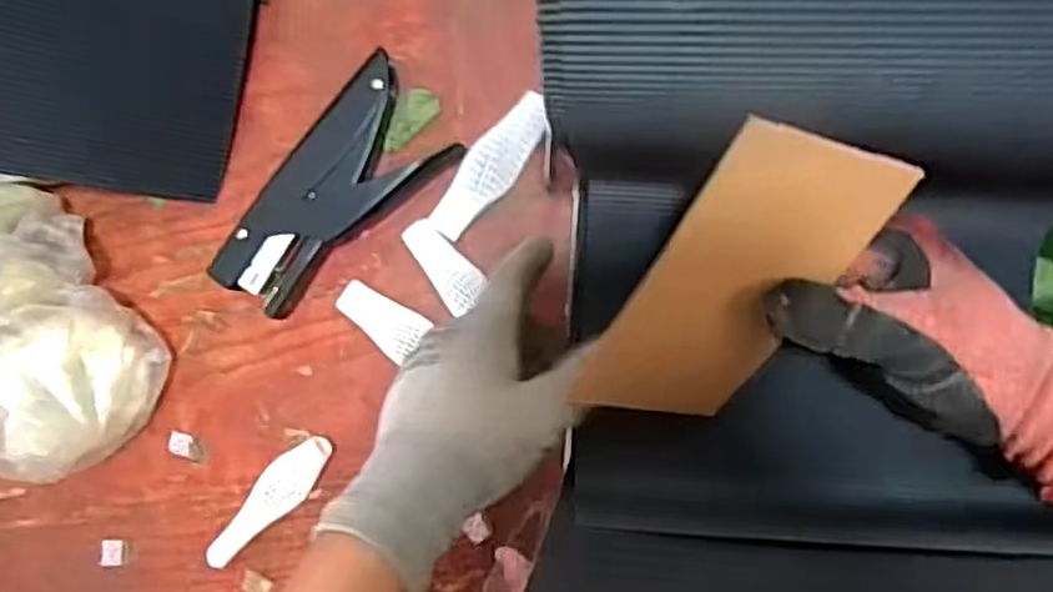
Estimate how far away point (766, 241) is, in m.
0.32
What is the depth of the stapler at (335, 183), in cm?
47.5
